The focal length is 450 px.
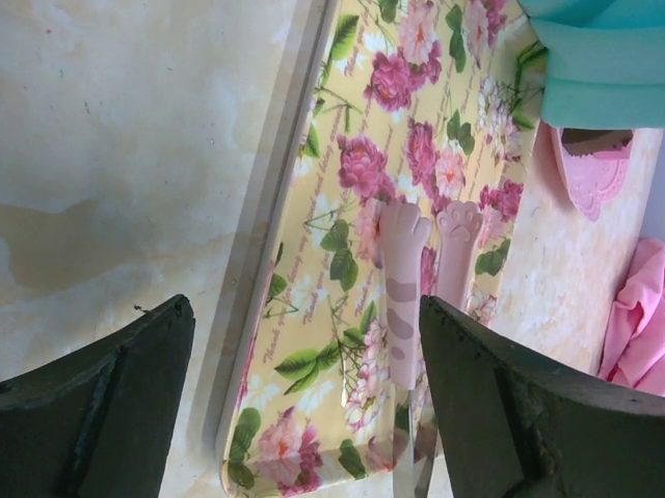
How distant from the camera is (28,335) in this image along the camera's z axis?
13.1 centimetres

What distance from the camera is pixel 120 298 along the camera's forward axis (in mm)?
150

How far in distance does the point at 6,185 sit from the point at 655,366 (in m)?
0.742

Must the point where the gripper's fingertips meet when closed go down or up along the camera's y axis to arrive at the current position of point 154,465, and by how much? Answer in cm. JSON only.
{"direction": "down", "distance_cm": 3.5}

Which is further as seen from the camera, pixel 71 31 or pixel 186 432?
pixel 186 432

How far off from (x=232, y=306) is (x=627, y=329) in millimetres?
651

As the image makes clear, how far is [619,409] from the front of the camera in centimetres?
6.0

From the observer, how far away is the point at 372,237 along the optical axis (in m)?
0.236

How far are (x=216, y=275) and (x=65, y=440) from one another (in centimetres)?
11.0

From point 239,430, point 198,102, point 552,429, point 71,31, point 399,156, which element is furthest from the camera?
point 399,156

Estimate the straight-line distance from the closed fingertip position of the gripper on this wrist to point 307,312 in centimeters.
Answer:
6.3

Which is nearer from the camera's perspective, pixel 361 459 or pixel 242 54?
pixel 242 54

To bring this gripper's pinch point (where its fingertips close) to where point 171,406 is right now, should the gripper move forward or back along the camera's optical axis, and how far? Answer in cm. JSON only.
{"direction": "back", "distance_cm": 2.6}

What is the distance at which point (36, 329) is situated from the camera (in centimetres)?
13.3

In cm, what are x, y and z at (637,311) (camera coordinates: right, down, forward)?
(41.5, 8.6, 63.3)

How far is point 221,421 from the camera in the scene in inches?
7.34

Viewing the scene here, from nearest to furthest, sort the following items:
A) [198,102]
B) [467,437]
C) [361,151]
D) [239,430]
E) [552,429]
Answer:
[552,429]
[467,437]
[198,102]
[239,430]
[361,151]

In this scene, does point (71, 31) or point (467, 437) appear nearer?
point (467, 437)

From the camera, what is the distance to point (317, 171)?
0.203 m

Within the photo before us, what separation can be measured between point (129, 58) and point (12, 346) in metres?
0.097

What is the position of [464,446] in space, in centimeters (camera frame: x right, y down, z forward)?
(3.1, 4.7, 10.8)

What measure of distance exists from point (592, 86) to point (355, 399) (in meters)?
0.230

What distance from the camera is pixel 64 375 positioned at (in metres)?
0.080

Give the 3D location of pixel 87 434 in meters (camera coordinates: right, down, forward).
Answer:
(-0.043, 0.033, 0.076)

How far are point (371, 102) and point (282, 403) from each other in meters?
0.151

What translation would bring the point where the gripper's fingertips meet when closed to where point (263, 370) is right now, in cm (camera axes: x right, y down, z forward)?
(-2.2, 3.5, 4.9)

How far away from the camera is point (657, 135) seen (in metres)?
0.695
